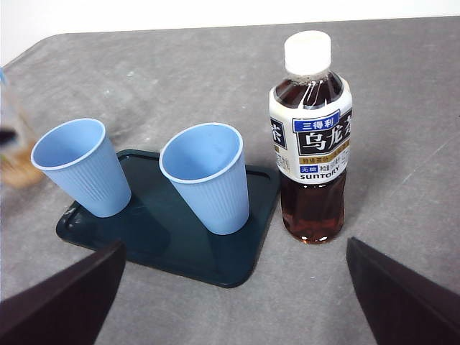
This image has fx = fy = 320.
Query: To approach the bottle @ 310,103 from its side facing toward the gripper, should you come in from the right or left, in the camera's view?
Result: left
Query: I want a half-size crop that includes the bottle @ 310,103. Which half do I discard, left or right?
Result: left
